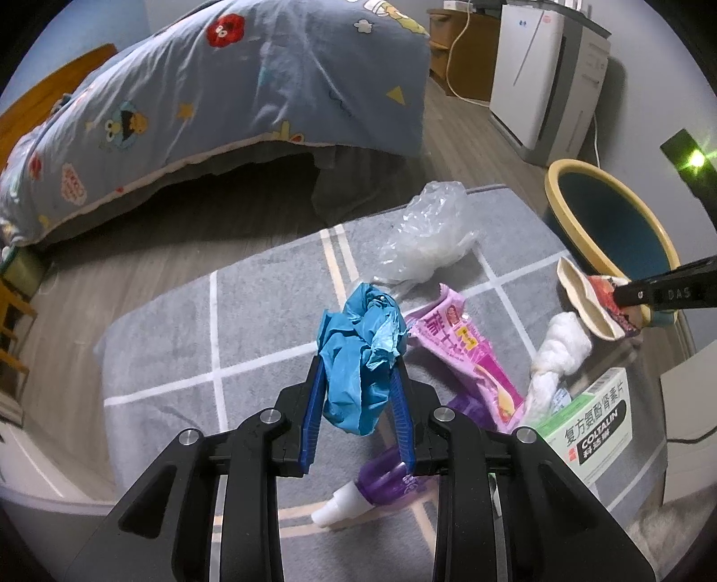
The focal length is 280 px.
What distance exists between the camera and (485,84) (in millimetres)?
960

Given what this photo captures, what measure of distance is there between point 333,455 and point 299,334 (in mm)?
95

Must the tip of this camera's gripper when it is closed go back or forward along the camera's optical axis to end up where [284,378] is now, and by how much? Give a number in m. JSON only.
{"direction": "forward", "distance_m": 0.062}

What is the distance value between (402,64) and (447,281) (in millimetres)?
369

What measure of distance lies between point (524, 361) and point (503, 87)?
1.05 meters

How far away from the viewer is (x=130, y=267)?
57.2cm

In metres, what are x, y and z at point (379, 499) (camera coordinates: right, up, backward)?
(0.012, -0.116, -0.126)

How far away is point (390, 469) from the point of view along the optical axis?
13.4 centimetres

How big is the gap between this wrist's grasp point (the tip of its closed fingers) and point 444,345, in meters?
0.07

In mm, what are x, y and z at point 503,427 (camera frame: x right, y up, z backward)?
(85, -78, -134)

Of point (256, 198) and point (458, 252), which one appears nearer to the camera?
point (458, 252)

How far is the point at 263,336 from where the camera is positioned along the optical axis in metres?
0.21

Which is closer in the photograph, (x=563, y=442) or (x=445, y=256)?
(x=563, y=442)

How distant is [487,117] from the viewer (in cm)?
92.2

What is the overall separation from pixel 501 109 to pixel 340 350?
3.713ft

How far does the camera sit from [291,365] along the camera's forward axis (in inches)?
7.75

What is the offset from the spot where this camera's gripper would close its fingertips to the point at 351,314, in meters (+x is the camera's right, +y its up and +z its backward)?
(-0.004, 0.026, -0.003)

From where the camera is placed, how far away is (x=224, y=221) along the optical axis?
2.027 ft

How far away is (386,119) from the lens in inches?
15.64

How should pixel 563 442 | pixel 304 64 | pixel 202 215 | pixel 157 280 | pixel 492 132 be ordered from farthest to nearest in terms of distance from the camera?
1. pixel 492 132
2. pixel 202 215
3. pixel 157 280
4. pixel 304 64
5. pixel 563 442

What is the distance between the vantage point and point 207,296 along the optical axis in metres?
0.23

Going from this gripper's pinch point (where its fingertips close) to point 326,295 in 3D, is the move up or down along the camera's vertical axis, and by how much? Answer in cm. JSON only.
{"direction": "up", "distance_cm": 3.5}

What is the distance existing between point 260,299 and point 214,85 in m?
0.43

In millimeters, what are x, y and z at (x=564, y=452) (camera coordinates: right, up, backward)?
(131, -100, -117)

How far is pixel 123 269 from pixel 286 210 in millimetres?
517

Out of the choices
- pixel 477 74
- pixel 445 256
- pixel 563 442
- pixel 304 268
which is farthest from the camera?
pixel 477 74
